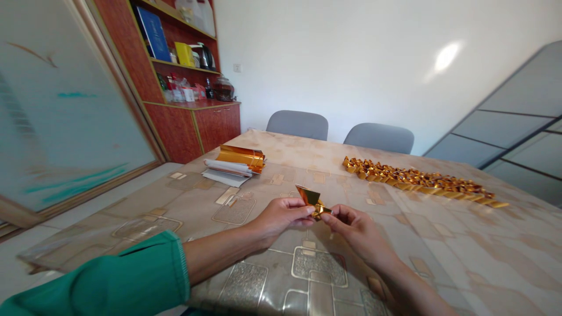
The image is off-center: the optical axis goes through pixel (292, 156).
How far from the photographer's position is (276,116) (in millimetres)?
891

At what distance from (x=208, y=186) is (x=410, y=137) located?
107.3 cm

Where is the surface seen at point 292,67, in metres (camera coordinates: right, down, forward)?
(0.005, -1.277, 1.495)

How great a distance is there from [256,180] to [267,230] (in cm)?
22.0

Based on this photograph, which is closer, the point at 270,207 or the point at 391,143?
the point at 270,207

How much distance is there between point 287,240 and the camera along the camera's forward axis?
0.853ft

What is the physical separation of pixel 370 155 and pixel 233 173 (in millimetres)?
661

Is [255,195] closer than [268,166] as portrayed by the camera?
Yes

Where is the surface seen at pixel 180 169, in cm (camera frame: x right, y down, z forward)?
(-33.0, 5.4, 40.9)

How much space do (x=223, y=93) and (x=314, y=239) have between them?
6.137ft

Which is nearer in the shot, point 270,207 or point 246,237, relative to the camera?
point 246,237

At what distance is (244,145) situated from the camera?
2.053ft

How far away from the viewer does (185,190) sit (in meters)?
0.336

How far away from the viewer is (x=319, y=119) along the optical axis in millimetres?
917

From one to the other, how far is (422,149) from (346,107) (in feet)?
3.922

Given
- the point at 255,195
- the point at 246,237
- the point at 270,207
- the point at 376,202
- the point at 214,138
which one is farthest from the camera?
the point at 214,138

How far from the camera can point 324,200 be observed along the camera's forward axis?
0.366 meters

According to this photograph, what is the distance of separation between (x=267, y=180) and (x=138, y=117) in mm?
1420

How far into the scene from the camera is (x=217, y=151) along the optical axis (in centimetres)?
52.3

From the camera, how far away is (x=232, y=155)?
0.465m

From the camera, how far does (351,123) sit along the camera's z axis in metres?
1.503

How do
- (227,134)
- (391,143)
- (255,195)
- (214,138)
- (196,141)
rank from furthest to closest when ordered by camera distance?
(227,134), (214,138), (196,141), (391,143), (255,195)

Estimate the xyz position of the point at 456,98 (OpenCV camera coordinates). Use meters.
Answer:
(1.810, -0.846, 1.514)
